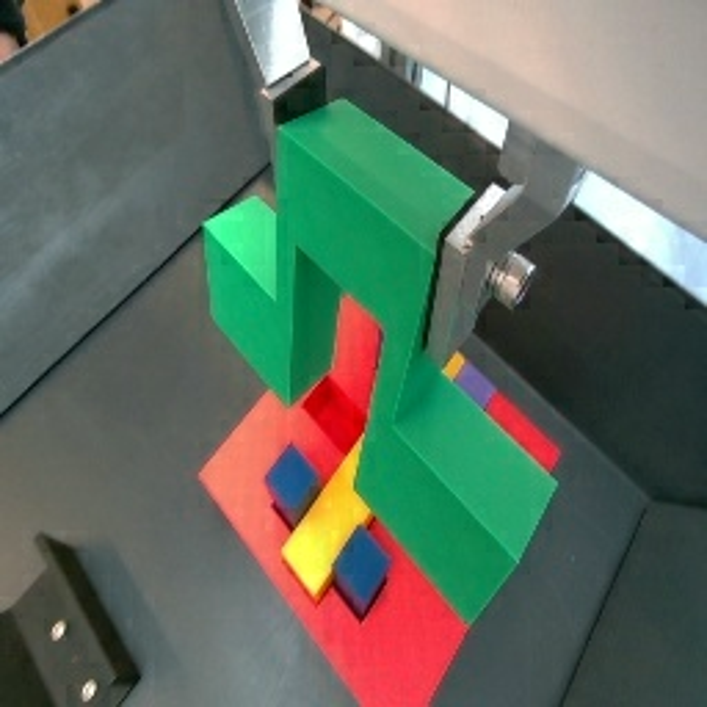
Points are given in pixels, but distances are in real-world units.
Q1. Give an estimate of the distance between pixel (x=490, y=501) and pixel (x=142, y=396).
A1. ~42.2 centimetres.

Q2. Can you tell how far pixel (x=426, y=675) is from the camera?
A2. ~32.1 centimetres.

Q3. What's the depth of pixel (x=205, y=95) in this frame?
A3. ~54.2 centimetres.

